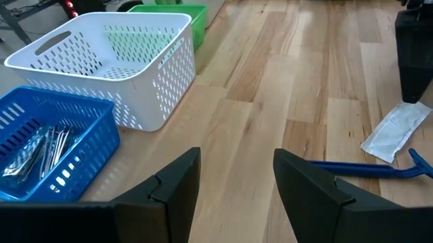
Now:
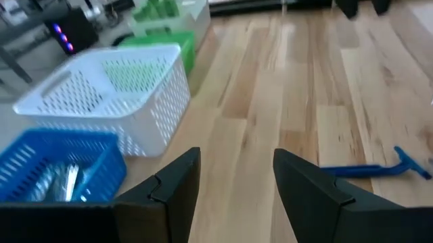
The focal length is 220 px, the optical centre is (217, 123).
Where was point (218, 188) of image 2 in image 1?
[216, 171]
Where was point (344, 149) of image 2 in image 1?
[353, 146]
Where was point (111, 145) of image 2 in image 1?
[106, 113]
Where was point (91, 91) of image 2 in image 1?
[91, 56]
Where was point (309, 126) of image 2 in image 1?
[318, 118]
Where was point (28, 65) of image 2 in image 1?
[30, 28]
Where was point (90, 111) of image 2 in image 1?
[87, 75]
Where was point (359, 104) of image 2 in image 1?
[374, 101]
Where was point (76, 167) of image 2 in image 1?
[66, 133]
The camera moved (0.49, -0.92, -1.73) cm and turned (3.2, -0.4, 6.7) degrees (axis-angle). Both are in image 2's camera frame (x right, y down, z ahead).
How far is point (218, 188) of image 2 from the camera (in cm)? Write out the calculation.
Match in image 1: (216, 171)
Lens distortion: small
With the camera's turn undone = (216, 171) rotated by (-3.2, 0.4, -6.7) degrees = (224, 184)
Shift in x = 224 - 218 = 6 px, too small to triangulate
Depth by eye ≈ 23.5 cm
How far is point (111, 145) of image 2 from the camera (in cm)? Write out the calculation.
Match in image 1: (106, 113)
Lens distortion: small
With the camera's turn undone = (106, 113) rotated by (-3.2, 0.4, -6.7) degrees = (108, 138)
Shift in y = 138 - 145 = -7 px, too small to triangulate
Depth by eye ≈ 23.5 cm
